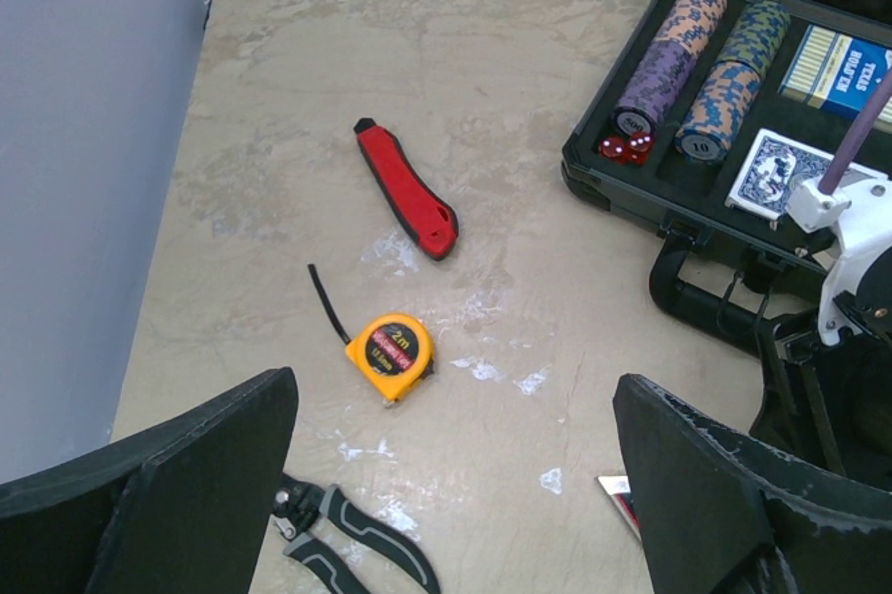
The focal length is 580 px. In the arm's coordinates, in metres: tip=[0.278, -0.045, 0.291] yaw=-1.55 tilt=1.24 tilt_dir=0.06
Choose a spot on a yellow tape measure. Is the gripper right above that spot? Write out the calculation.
Yellow tape measure: pixel (391, 347)
Going straight down, the gripper lands at: (512, 476)
Error right in the image ≈ -0.088 m
Error up in the image ≈ 0.088 m
Image right, in the arm's axes = (cos(yaw), sin(yaw)) = (cos(-1.55), sin(-1.55)) = (0.021, -1.000)
Image up, in the arm's axes = (-sin(yaw), cos(yaw)) = (1.000, 0.021)
Move = error right × image right + error up × image up = -0.088 × (0.021, -1.000) + 0.088 × (1.000, 0.021) = (0.086, 0.090) m
New position = tip + move = (0.278, -0.045) + (0.086, 0.090) = (0.364, 0.045) m
Length of the move = √(0.086² + 0.090²) = 0.124 m
Lined up (within 0.02 m)? 0.124 ≥ 0.02, so no
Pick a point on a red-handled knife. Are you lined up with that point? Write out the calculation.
Red-handled knife: pixel (427, 216)
Going straight down, the gripper lands at: (512, 476)
Error right in the image ≈ -0.065 m
Error up in the image ≈ 0.194 m
Image right, in the arm's axes = (cos(yaw), sin(yaw)) = (cos(-1.55), sin(-1.55)) = (0.021, -1.000)
Image up, in the arm's axes = (-sin(yaw), cos(yaw)) = (1.000, 0.021)
Move = error right × image right + error up × image up = -0.065 × (0.021, -1.000) + 0.194 × (1.000, 0.021) = (0.193, 0.069) m
New position = tip + move = (0.278, -0.045) + (0.193, 0.069) = (0.471, 0.024) m
Length of the move = √(0.193² + 0.069²) = 0.205 m
Lined up (within 0.02 m)? 0.205 ≥ 0.02, so no
